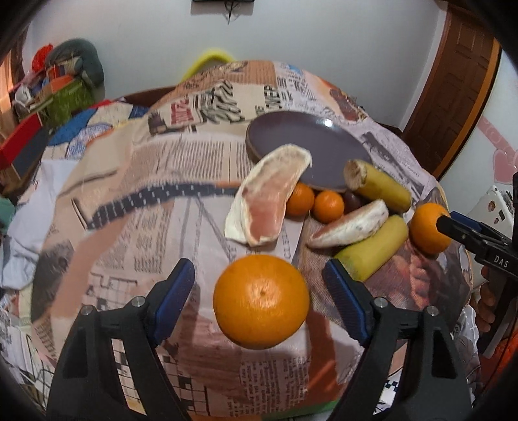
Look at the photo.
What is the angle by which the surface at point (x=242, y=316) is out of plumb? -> About 53 degrees.
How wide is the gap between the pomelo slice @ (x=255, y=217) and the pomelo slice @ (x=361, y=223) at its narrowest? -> About 2.7 cm.
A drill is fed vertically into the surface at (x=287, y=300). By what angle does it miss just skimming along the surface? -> About 69 degrees.
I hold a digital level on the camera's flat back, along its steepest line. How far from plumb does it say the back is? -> About 50 degrees.
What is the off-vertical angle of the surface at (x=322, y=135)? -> About 76 degrees.
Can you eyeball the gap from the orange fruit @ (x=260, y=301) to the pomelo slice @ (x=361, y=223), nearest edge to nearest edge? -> About 5.0 cm.
